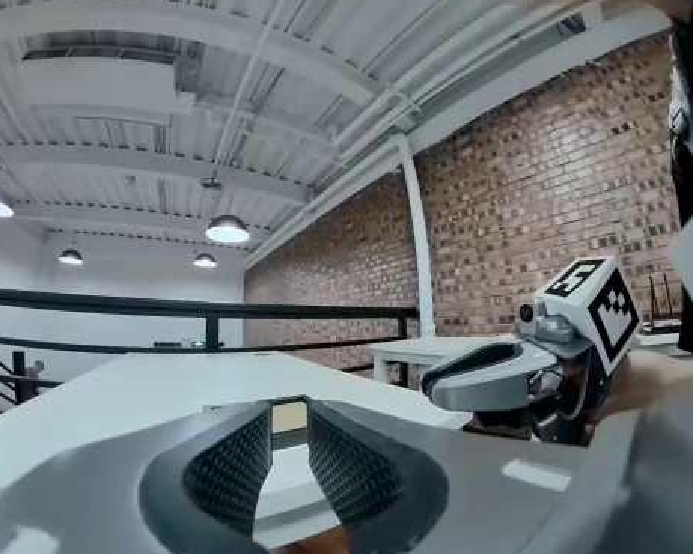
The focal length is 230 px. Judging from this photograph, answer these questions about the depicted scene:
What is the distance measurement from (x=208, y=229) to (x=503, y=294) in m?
2.838

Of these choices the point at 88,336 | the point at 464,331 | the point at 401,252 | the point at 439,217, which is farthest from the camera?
the point at 88,336

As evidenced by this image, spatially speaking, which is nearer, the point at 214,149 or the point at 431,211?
the point at 431,211

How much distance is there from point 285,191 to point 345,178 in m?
1.072

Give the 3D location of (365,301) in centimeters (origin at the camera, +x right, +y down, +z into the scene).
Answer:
(21.2, 27.3, 252.7)

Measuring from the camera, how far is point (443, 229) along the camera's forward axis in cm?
189.0

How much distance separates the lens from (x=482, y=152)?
5.369ft

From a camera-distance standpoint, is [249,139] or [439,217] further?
[249,139]

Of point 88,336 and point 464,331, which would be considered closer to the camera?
point 464,331

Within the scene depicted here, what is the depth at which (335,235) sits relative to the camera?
3.075 m

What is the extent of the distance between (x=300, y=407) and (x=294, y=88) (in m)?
2.553

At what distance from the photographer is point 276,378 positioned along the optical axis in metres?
0.471

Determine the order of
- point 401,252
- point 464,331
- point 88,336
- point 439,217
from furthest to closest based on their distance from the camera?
1. point 88,336
2. point 401,252
3. point 439,217
4. point 464,331

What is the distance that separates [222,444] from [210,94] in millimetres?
2579

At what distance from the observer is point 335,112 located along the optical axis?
2.167m

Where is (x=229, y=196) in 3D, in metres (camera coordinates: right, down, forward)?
(-2.002, -1.474, 3.548)

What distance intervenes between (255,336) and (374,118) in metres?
4.974

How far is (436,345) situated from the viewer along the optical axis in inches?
44.11

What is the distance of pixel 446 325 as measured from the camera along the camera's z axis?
70.06 inches

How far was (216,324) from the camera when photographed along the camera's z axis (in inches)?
36.66

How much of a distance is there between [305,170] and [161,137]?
6.524 ft

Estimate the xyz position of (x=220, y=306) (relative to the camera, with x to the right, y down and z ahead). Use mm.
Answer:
(-587, 136, 949)

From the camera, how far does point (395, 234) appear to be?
229.3 centimetres
